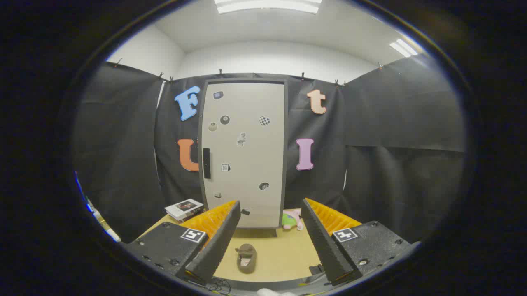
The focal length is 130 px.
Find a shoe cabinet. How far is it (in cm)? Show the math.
Location: (243, 152)
Edges: (201, 153), (283, 155)
Size in the image = √((283 - 201)² + (155 - 153)²) = 82 px
True size ≈ 35.8 cm
Depth = focal length · true size / size in the image = 130 · 35.8 / 82 = 56.8 cm
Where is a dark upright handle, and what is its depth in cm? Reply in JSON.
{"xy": [206, 163], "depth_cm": 54.8}
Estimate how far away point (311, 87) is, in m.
1.125
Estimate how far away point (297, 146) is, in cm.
116.5
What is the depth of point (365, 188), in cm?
91.1
